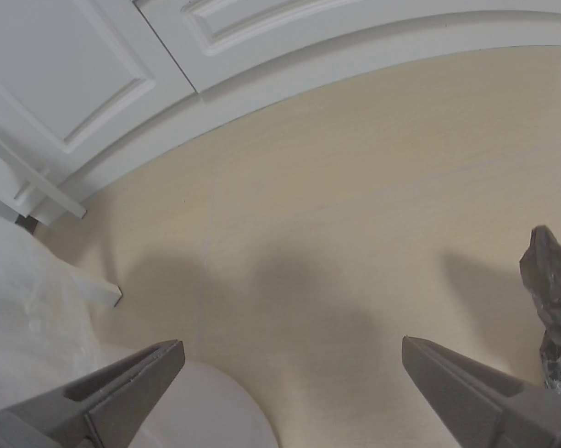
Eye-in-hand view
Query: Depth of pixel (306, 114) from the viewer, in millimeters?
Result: around 357 mm
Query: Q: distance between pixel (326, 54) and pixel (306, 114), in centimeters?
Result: around 11.0 cm
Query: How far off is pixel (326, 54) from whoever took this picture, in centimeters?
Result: around 33.4 cm
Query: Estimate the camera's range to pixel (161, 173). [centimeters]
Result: around 44.0 cm
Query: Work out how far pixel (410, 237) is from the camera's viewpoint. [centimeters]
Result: around 20.0 cm
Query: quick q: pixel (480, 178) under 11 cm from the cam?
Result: no
